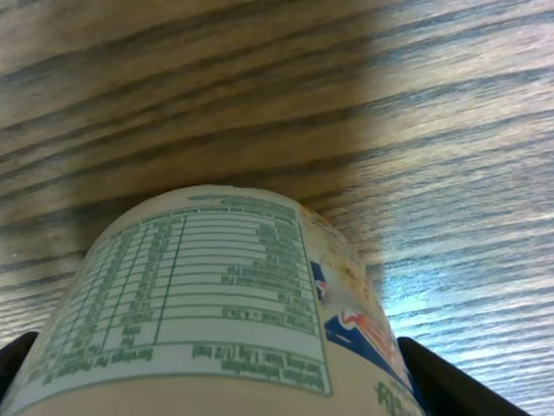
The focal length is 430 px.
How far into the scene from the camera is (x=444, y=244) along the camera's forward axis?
101mm

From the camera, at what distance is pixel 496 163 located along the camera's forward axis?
92mm

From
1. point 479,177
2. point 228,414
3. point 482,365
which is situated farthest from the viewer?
point 482,365

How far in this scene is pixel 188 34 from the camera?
7.5 cm

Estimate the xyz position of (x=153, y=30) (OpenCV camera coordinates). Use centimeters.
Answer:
(-2.2, -3.2, 7.4)

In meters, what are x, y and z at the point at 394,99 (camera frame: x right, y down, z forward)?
(0.022, -0.021, 0.084)

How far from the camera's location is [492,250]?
0.338 ft

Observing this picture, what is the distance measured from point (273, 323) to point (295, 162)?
38mm

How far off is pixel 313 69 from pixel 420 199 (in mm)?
37

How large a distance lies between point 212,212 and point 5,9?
0.05 m

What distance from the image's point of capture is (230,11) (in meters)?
0.07

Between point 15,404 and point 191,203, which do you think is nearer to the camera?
point 15,404

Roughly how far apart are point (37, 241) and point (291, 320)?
0.215 feet

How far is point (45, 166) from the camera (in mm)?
85

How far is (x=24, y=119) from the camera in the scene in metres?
0.08

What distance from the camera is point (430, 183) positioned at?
3.68 inches

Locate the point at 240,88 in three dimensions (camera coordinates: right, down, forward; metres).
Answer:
(-0.007, -0.023, 0.081)

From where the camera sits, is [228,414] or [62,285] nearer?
[228,414]

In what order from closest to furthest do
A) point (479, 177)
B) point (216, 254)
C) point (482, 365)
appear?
point (216, 254), point (479, 177), point (482, 365)

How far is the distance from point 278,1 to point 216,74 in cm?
1.7

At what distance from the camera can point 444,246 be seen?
10.2 centimetres

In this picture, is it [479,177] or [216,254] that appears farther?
[479,177]
